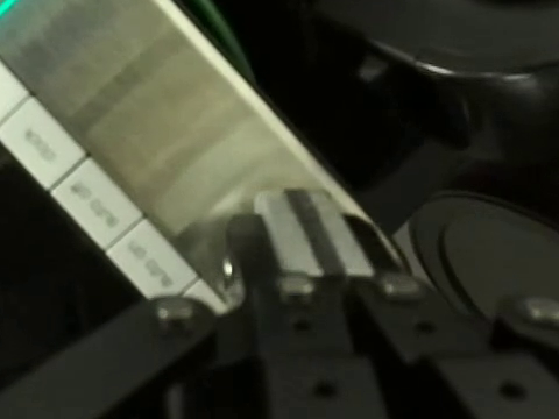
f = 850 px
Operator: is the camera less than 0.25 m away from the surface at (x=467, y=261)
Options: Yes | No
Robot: No
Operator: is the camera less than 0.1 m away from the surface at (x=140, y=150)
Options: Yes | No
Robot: No
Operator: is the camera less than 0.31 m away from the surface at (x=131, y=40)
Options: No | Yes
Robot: Yes
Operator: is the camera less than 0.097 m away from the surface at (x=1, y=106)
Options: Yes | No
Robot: No
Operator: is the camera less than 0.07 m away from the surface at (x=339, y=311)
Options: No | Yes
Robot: No
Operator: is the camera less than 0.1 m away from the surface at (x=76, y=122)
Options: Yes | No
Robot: No
